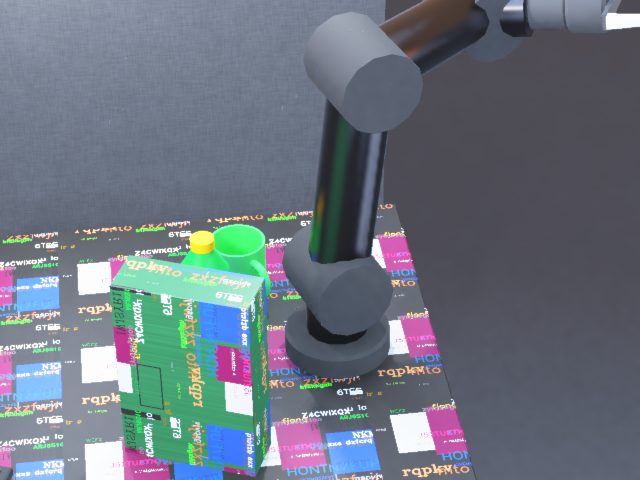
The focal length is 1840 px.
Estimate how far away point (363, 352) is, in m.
2.26
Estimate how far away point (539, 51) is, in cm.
438.2
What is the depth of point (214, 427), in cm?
210.1
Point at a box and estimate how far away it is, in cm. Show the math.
Location: (192, 364)
Opposite edges: (117, 368), (267, 363)
Size in the image = √((267 - 117)² + (368 - 363)²) = 150 px
Actual size ≈ 17.1 cm
Depth = focal length × actual size / size in the image = 1840 × 17.1 / 150 = 209.8 cm
